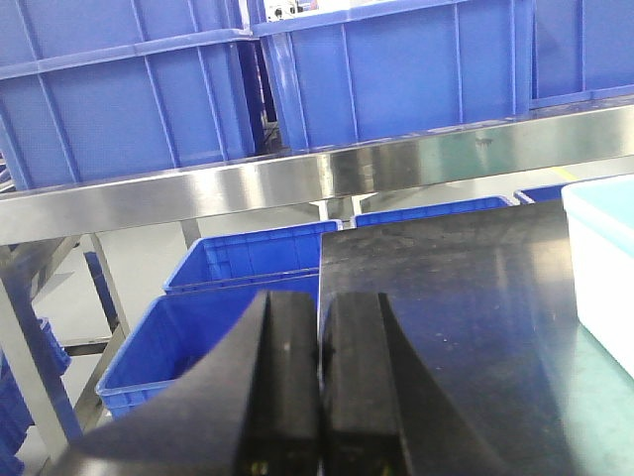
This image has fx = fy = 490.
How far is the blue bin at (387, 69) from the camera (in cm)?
60.4
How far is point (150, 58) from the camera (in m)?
0.60
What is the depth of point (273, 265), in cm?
144.2
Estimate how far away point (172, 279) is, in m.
1.16
